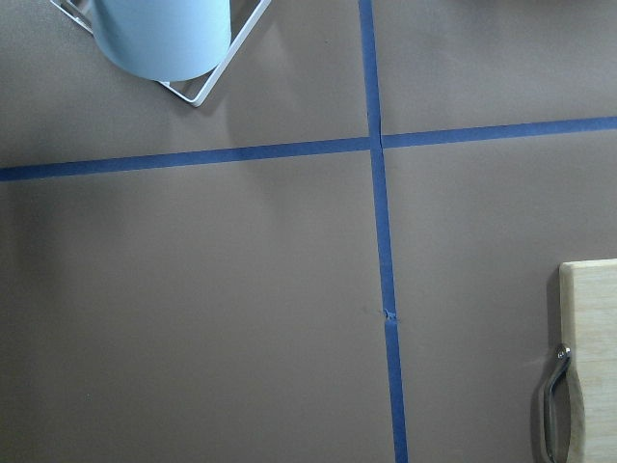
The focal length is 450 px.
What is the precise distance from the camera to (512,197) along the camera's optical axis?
34.4cm

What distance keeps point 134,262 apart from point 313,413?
18.0 centimetres

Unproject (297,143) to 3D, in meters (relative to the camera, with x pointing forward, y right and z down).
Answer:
(0.341, -0.009, -0.069)

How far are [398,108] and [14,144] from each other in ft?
0.958

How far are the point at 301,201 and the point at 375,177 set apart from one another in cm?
6.0

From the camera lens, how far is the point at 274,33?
338 mm

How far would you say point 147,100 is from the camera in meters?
0.338

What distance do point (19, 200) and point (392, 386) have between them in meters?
0.319

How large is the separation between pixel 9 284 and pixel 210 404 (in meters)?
0.180

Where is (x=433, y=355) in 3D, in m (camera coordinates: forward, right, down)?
(0.348, 0.096, 0.094)

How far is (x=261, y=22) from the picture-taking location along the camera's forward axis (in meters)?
0.337

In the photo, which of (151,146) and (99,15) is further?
(151,146)

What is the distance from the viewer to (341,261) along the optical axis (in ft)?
1.130

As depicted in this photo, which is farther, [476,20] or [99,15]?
[476,20]

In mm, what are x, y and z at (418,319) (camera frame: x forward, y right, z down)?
(347, 85, 66)

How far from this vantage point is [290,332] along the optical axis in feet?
1.135

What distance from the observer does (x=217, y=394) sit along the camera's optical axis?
34.7 centimetres

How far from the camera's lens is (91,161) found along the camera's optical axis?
0.339 m

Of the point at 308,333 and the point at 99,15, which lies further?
the point at 308,333

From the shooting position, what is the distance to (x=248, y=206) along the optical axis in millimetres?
342

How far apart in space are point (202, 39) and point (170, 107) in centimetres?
11.4
